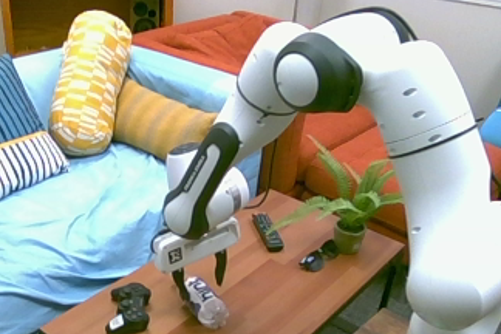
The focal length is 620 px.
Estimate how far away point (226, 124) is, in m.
0.978
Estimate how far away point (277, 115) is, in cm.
94.4
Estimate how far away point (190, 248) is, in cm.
128.8
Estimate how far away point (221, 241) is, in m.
1.320
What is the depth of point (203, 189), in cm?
104.4
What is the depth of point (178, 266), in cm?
129.3
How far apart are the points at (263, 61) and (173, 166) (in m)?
0.326
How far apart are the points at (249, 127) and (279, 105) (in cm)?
5.9
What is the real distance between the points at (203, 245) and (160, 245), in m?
0.101
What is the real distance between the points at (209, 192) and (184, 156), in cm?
15.6
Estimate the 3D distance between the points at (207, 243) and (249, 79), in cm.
44.2
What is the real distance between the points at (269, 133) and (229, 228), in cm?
36.7
